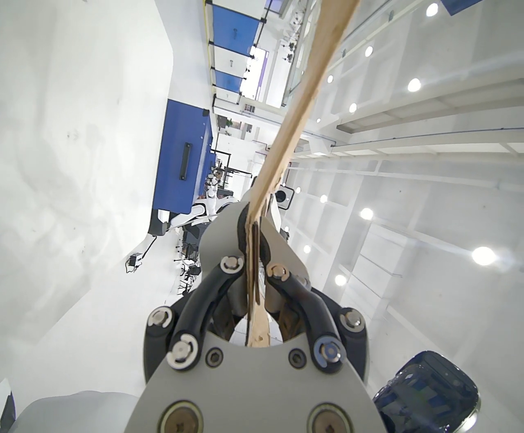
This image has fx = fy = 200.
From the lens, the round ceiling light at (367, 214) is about 150.6 inches away.
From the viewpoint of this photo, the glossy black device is 15.1 inches away.
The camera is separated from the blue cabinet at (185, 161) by 28.4 inches.
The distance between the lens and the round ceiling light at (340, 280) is 165.8 inches.
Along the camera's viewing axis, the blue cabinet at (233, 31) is 144.8 inches out.
